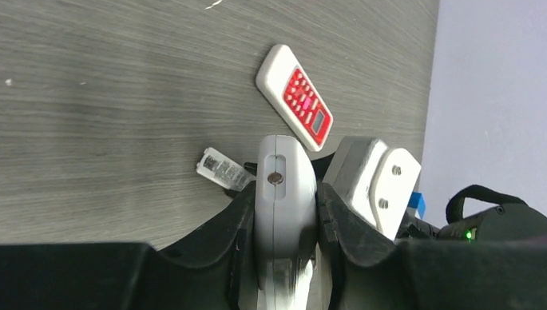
(1) Say which is nearer to the lens: pixel x=285, y=244 or pixel x=164, y=143.
Solution: pixel x=285, y=244
(2) Need to know if pixel x=203, y=97 is further from the camera than pixel x=484, y=228.
Solution: yes
(3) Estimate the camera's range to pixel x=437, y=4. I need it in m. A rough figure will do.
Solution: ~0.78m
(4) Between pixel x=437, y=4 and pixel x=164, y=143, what's the distance in m? A rough figure will do.
Solution: ~0.78m
(5) Estimate the camera's range to pixel x=287, y=160. I need it in m. A rough figure will do.
Solution: ~0.12m
(6) Determine whether pixel x=37, y=19 is located at a distance greater than 0.25m from the camera.
Solution: no
